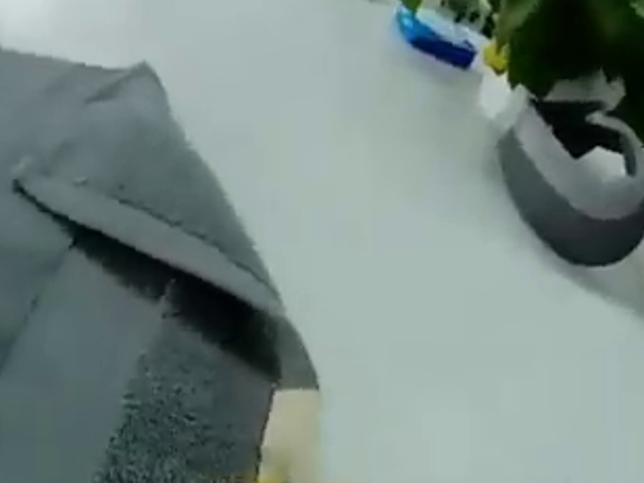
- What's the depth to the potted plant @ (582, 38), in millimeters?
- 277 mm.
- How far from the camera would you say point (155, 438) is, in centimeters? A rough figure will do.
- 11 cm.
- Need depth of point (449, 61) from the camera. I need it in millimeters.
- 537 mm.
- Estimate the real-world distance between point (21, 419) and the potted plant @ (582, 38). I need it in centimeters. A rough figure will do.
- 40 cm.
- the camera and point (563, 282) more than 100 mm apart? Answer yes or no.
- Yes.
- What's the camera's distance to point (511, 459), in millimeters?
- 153 mm.
